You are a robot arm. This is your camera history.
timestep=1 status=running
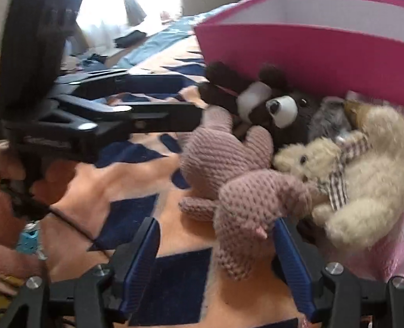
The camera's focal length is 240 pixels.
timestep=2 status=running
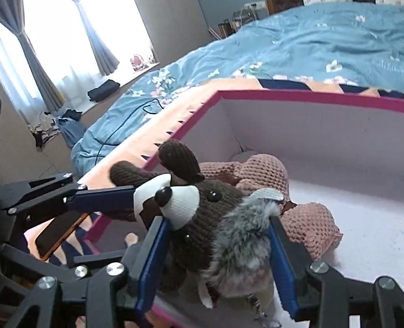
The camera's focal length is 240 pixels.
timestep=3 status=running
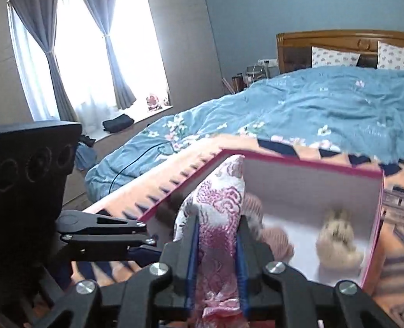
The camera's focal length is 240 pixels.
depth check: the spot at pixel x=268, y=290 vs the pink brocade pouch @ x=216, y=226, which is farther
pink brocade pouch @ x=216, y=226
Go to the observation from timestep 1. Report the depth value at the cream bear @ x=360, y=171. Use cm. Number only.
10.0
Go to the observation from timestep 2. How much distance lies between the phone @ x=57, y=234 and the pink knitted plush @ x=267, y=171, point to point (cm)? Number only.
37.9
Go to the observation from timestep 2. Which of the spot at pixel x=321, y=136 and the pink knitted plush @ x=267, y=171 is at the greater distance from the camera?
spot at pixel x=321, y=136
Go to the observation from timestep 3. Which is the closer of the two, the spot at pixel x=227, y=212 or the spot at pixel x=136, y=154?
spot at pixel x=227, y=212
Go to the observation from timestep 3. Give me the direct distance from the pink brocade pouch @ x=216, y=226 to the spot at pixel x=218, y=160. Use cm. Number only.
33.8
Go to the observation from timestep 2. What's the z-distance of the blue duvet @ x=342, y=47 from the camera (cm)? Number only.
69.0
